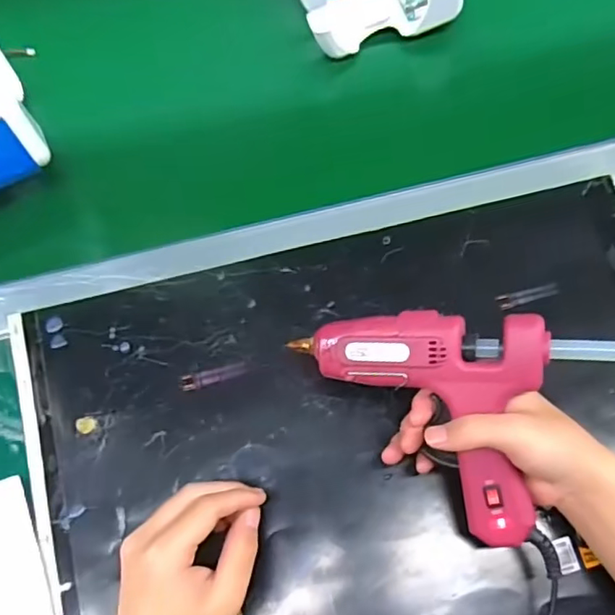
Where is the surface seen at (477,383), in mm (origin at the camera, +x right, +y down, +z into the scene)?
(105, 48, 332)

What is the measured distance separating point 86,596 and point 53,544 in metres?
0.044

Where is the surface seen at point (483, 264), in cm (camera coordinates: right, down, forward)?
(14.5, -3.2, 45.4)

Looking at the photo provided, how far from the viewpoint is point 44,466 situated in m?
0.413

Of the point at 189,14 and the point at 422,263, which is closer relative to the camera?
the point at 422,263

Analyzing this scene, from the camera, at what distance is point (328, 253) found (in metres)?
0.463

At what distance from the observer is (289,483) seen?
395mm

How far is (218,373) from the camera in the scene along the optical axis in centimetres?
43.4

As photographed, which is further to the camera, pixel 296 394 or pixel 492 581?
pixel 296 394

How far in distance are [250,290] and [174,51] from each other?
55.0 cm

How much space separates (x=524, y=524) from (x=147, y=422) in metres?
0.276

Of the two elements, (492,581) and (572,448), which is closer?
(572,448)

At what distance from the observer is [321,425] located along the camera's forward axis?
0.411m

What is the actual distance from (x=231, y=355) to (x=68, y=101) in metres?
0.545

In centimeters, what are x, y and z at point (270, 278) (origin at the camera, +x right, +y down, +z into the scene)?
(-2.6, -1.8, 45.5)

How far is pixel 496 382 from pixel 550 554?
0.122 metres

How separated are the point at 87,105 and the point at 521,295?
66.1 cm

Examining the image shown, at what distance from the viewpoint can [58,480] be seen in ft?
1.342

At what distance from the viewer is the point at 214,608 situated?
312 mm

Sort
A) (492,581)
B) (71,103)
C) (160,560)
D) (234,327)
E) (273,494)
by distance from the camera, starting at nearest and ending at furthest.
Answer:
(160,560)
(492,581)
(273,494)
(234,327)
(71,103)

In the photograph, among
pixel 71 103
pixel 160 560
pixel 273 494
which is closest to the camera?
pixel 160 560

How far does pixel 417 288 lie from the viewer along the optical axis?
1.472 feet

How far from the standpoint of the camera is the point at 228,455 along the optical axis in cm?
40.7
